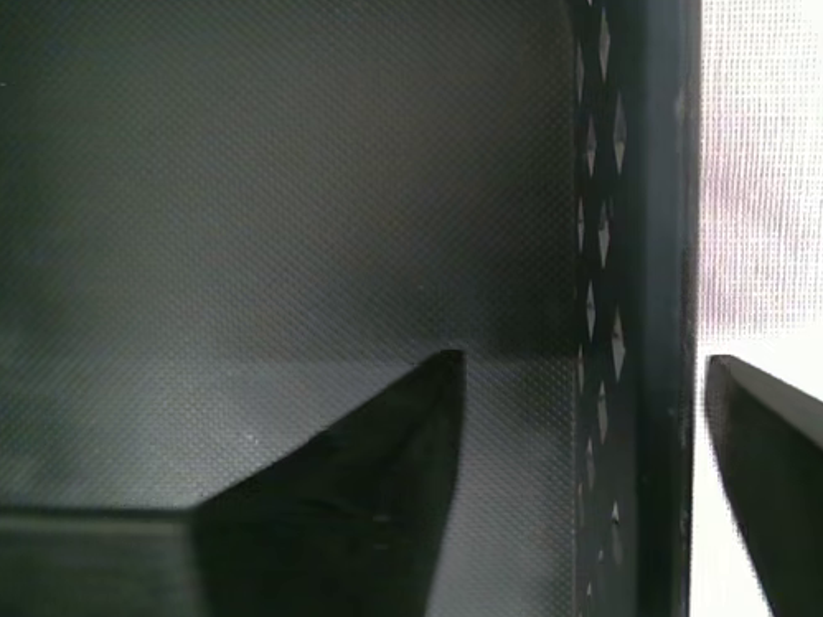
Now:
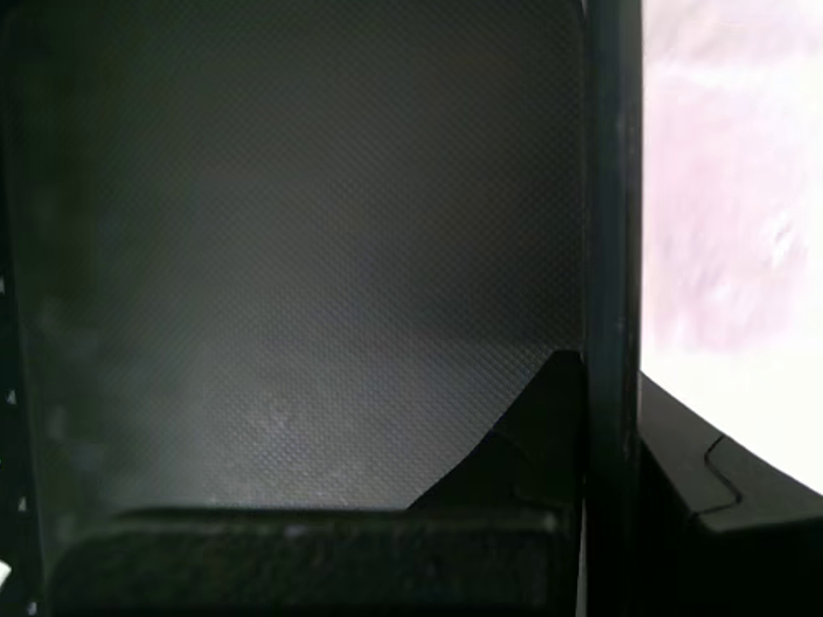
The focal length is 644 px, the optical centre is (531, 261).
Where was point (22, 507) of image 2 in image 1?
out of view
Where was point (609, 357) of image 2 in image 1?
on the gripper
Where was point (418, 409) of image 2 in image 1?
out of view
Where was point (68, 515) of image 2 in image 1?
out of view
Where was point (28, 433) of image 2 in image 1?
out of view
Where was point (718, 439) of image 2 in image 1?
on the gripper
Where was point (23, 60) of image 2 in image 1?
out of view
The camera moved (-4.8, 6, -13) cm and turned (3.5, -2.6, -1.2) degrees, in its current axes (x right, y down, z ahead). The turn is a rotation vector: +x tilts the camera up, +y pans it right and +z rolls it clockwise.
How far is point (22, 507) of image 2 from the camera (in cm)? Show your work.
In image 1: out of view, so can't triangulate
Depth ≈ 18.3 cm
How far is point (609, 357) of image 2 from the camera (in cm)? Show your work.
In image 1: it moves with the camera, so can't triangulate
Depth ≈ 7.4 cm
